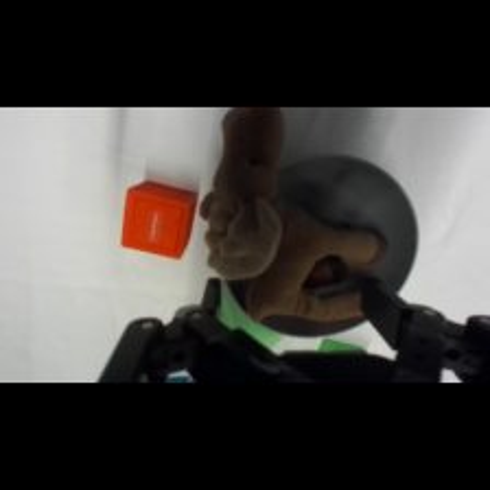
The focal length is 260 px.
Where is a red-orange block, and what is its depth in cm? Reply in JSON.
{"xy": [158, 219], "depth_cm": 23.3}
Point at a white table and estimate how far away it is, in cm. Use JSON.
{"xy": [66, 176], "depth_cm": 26.7}
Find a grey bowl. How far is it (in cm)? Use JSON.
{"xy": [397, 219], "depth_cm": 23.8}
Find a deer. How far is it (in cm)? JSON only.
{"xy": [257, 224], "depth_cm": 17.4}
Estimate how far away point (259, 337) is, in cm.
29.0
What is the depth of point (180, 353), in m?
0.10
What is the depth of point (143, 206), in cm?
22.9
